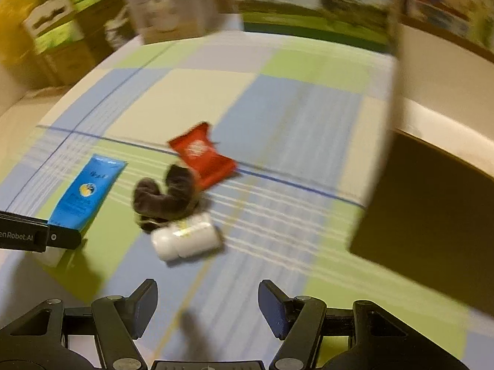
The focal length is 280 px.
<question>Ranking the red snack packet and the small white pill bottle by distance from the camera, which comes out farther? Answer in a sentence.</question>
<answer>The red snack packet is farther.</answer>
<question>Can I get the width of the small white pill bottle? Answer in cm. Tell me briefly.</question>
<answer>Just about 2.7 cm.</answer>
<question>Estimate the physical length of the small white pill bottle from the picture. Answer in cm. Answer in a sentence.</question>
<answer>I'd put the small white pill bottle at 4.8 cm.</answer>
